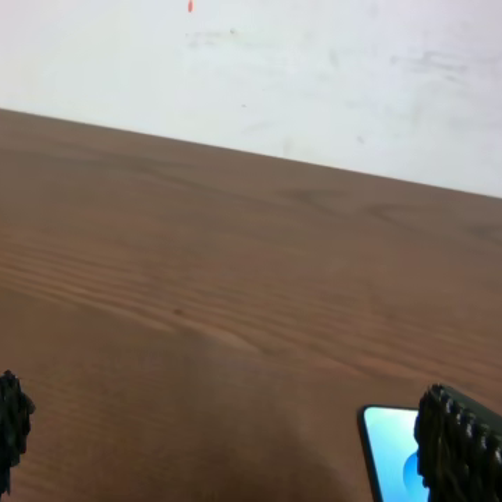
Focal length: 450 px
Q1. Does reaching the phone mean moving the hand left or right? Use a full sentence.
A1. In the photo, the phone is found to the right of the gripper.

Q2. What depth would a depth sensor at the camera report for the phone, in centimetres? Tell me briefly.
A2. The z-distance from the camera to the phone is 27.5cm.

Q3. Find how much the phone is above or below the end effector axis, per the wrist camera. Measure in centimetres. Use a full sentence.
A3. In the wrist camera image, the vertical offset of the phone from the gripper's pointing line is 14.2cm down.

